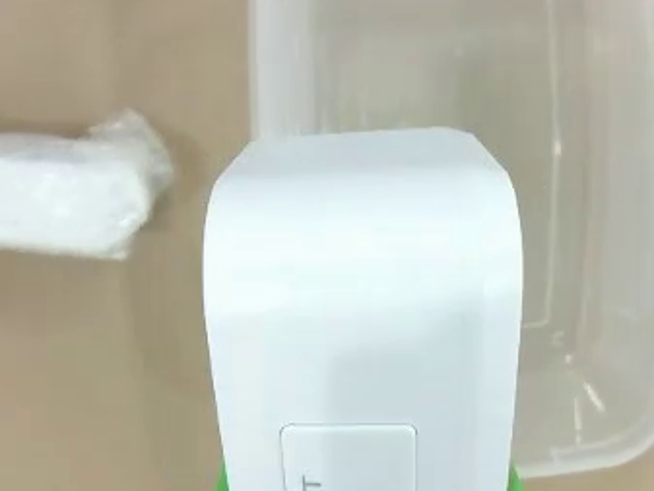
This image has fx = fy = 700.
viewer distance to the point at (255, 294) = 9.3 cm
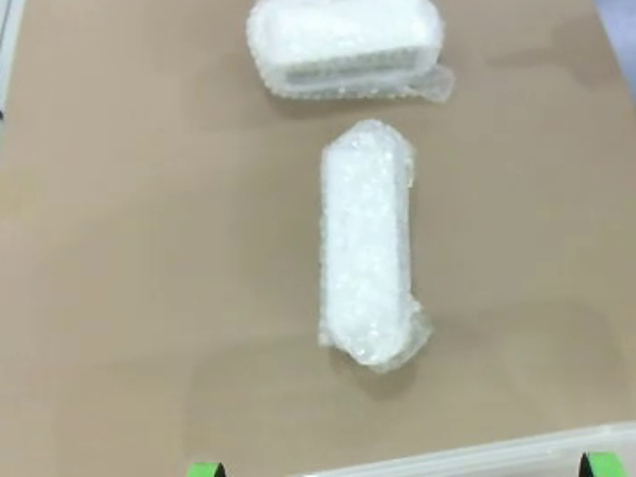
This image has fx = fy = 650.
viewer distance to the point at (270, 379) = 47.9 cm
